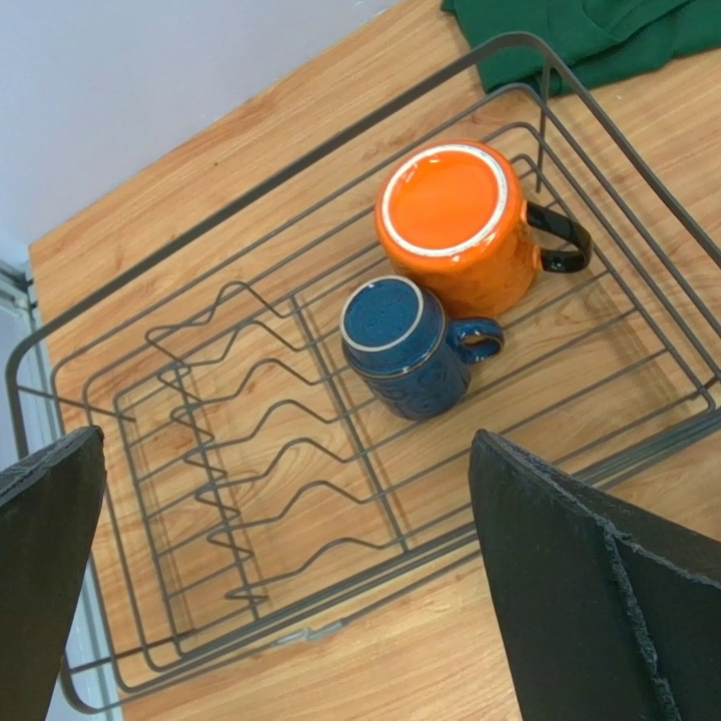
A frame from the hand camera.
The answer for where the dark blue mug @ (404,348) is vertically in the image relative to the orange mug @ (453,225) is down.
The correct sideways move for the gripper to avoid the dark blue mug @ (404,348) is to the left.
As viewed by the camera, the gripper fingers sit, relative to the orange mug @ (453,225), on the left.
